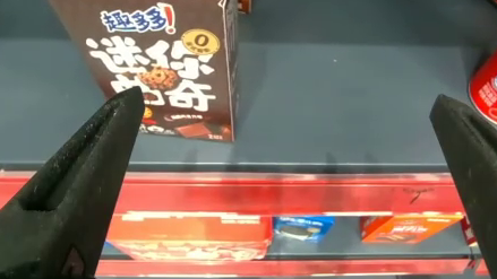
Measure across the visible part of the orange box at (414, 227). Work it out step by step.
Actual size ≈ 15.1 cm
Opposite edges: (362, 231), (449, 226)
Apparent size = √((449 - 362)² + (231 - 226)²) = 87 px
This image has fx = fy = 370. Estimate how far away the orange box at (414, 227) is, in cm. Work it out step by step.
Distance from the camera = focal length · actual size / apparent size = 370 · 15.1 / 87 = 64.2 cm
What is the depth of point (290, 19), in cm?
37.6
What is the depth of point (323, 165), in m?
0.297
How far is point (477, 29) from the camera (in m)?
0.377
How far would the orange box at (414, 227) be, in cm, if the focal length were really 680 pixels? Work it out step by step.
Distance from the camera = focal length · actual size / apparent size = 680 · 15.1 / 87 = 118.0 cm
